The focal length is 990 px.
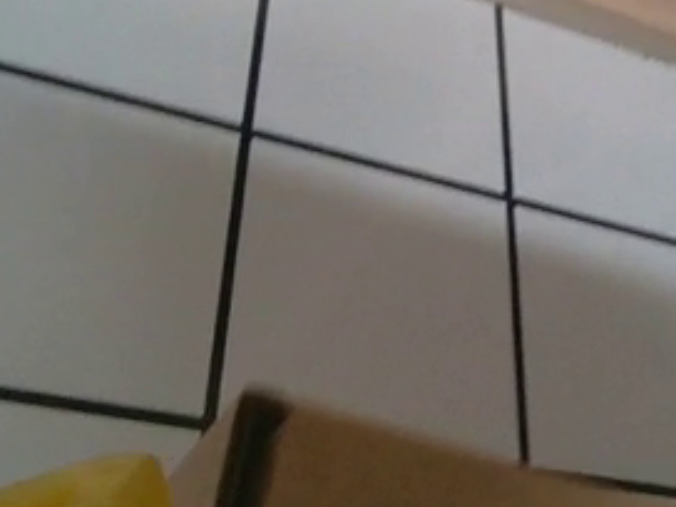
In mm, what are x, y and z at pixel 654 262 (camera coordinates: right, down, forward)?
(122, 4, 370)

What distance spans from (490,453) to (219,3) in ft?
0.590

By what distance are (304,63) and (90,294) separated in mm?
118

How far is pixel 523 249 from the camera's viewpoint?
1.147 ft

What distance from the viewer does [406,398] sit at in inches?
12.03

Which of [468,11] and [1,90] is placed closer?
[1,90]

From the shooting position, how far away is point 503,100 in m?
0.381

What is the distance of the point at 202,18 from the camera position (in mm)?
343

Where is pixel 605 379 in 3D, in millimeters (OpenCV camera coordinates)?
(92, 43, 336)

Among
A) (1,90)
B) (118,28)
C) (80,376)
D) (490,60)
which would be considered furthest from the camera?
(490,60)

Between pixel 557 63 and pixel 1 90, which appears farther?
pixel 557 63

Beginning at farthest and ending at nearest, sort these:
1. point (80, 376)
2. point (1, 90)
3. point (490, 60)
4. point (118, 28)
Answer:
point (490, 60)
point (118, 28)
point (1, 90)
point (80, 376)

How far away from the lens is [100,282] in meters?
0.288

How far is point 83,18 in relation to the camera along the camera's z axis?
32.6 cm

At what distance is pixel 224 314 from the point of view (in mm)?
297

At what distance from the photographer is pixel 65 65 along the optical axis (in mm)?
316

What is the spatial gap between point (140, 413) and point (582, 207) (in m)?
0.183

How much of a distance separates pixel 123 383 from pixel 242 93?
0.109 meters

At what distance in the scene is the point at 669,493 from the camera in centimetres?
32.5

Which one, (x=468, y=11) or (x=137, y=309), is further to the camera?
(x=468, y=11)

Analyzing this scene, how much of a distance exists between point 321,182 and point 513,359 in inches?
3.40

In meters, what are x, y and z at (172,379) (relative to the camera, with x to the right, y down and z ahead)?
(-0.045, 0.034, 0.283)

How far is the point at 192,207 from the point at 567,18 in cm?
20.1
